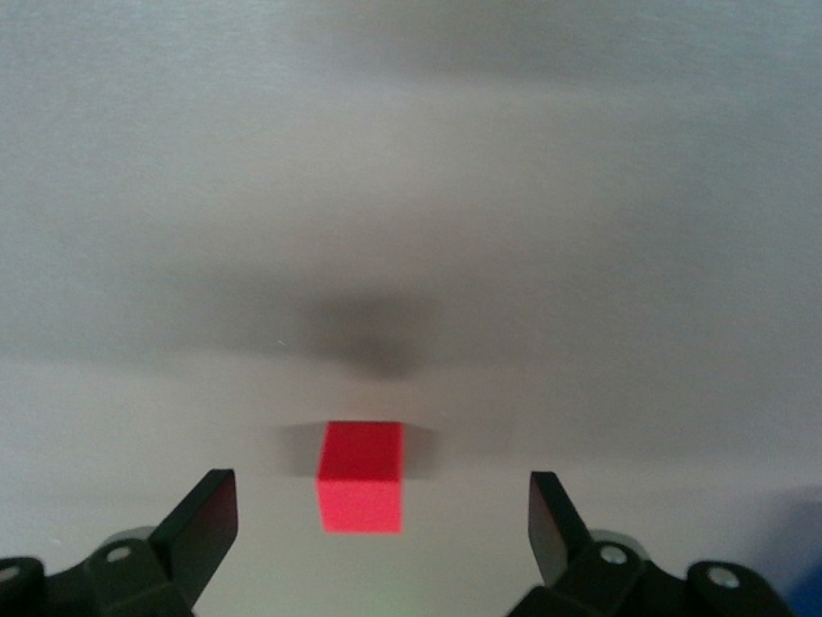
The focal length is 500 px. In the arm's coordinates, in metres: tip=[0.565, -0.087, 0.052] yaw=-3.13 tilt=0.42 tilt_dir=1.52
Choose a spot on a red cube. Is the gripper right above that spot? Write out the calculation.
Red cube: pixel (362, 478)
Spot straight below the gripper: (393, 392)
Gap right in the image ~ -0.012 m
Gap up in the image ~ -0.020 m
Image right, in the arm's axes = (cos(yaw), sin(yaw)) = (cos(-3.13), sin(-3.13)) = (-1.000, -0.012)
Image up, in the arm's axes = (-sin(yaw), cos(yaw)) = (0.012, -1.000)
Move = gap right * image right + gap up * image up = -0.012 * (-1.000, -0.012) + (-0.020) * (0.012, -1.000) = (0.012, 0.020) m
Goal = tip + move = (0.565, -0.087) + (0.012, 0.020) = (0.577, -0.067) m
Length of the move = sqrt(0.012**2 + 0.020**2) = 0.023 m
Lined up (within 0.02 m)? 0.023 >= 0.02, so no
